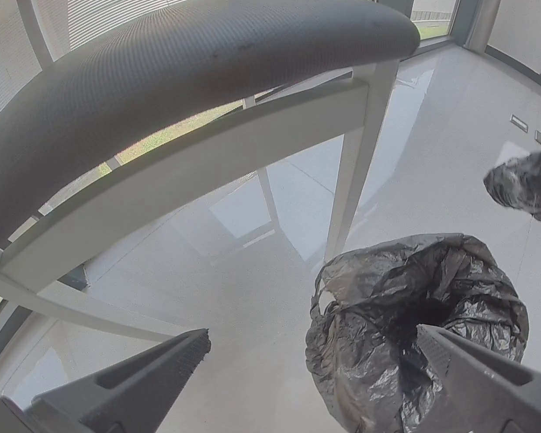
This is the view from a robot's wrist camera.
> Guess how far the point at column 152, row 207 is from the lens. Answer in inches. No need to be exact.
Depth: 6 in.
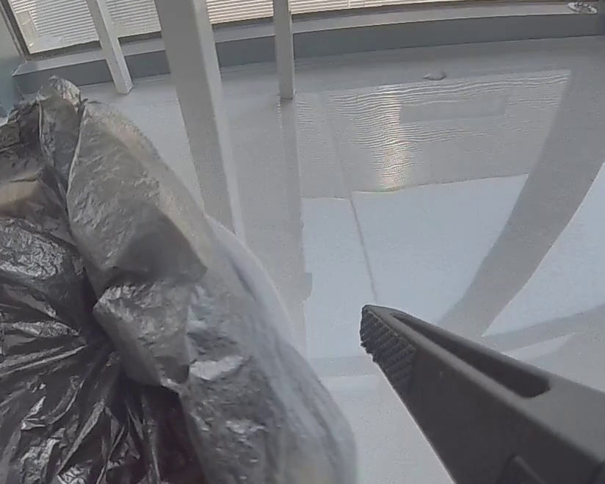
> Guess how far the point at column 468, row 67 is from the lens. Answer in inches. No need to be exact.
Depth: 27 in.
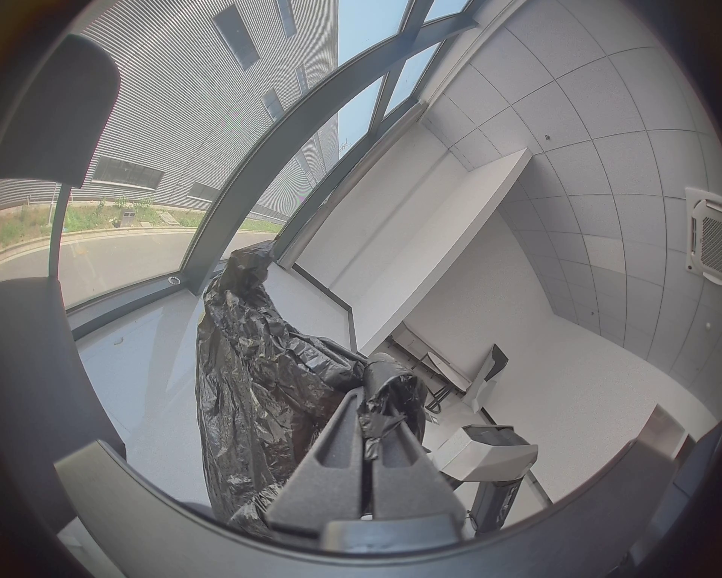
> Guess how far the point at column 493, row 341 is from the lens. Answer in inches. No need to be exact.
Depth: 124 in.
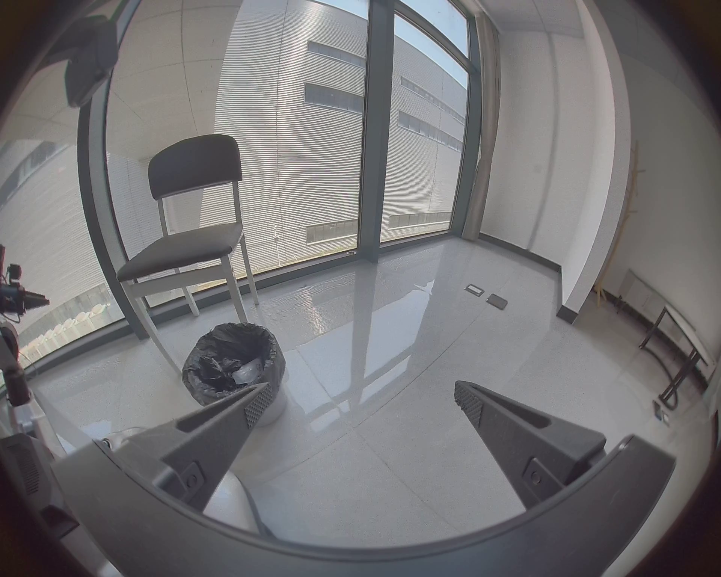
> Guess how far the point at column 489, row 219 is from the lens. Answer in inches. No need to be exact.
Depth: 82 in.
